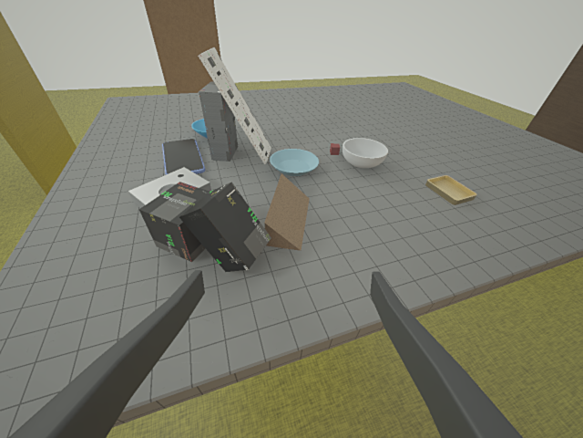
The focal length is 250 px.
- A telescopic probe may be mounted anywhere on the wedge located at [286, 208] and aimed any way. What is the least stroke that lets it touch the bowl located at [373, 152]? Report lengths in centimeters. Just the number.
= 12.6
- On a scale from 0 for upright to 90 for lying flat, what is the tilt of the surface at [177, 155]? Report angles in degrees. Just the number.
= 90
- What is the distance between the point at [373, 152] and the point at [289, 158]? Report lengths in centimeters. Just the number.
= 17.5
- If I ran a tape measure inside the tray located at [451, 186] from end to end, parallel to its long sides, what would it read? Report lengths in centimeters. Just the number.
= 6.3
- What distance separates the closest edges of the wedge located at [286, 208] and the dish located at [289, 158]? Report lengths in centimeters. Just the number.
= 4.5
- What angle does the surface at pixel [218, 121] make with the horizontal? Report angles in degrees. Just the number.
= 90
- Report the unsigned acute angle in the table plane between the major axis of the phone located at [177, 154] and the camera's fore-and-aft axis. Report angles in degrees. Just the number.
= 25
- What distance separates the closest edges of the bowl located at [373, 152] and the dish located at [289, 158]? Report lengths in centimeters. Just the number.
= 5.2
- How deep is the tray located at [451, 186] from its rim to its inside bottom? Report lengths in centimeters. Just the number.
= 0.8
